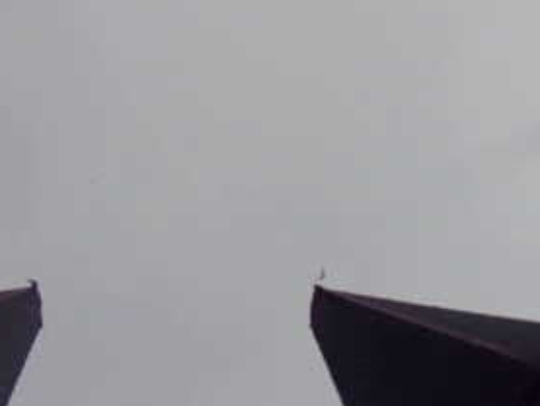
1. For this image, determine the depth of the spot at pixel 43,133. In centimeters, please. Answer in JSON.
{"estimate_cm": 17.8}
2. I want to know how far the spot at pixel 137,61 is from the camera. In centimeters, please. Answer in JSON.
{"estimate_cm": 19.6}
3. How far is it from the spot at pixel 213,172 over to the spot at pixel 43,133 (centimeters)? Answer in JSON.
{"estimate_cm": 7.9}
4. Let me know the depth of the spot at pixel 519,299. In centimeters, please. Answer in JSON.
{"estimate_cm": 22.1}
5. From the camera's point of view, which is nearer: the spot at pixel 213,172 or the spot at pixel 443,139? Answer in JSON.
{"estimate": "spot at pixel 213,172"}
